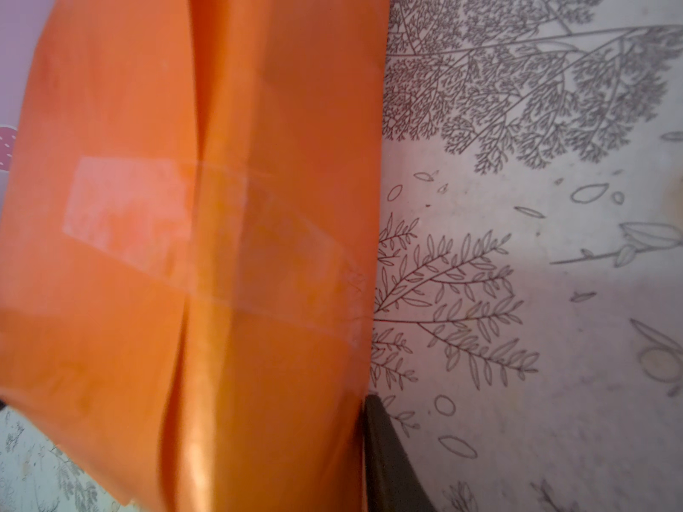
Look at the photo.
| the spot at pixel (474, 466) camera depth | 0.089 m |
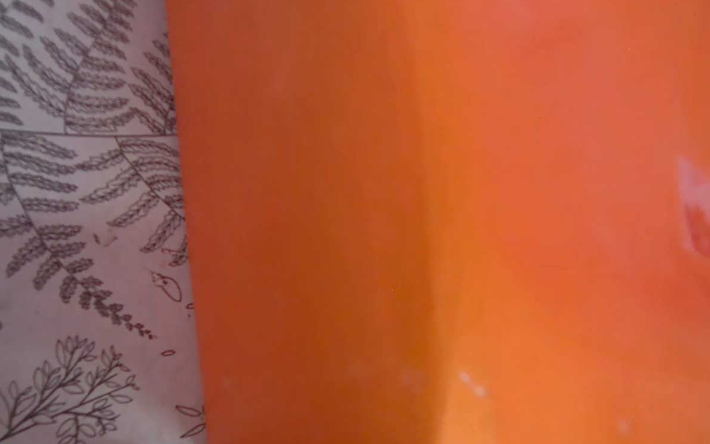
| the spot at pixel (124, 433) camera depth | 0.087 m |
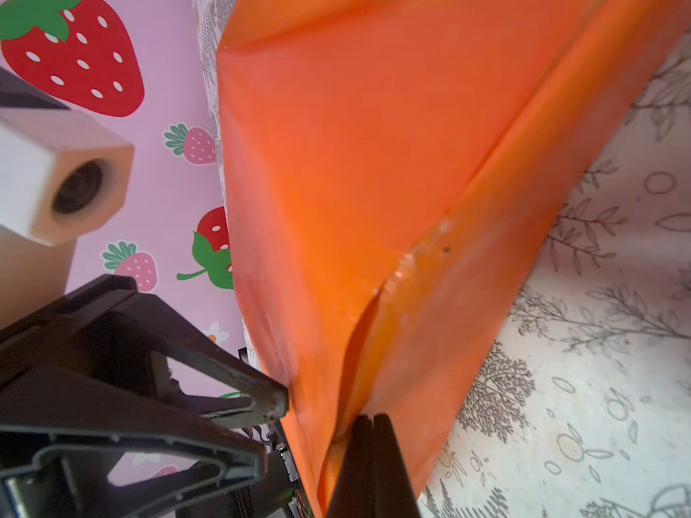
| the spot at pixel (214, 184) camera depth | 0.670 m |
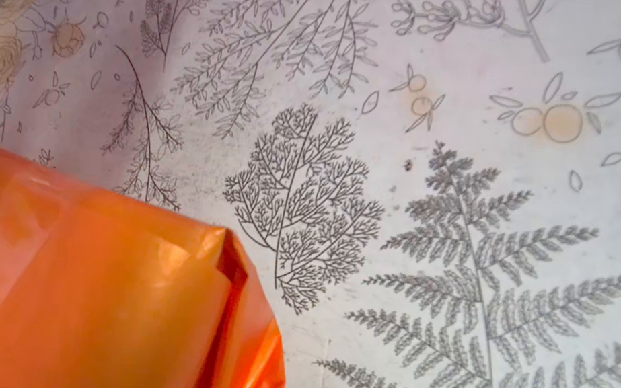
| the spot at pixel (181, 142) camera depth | 0.191 m |
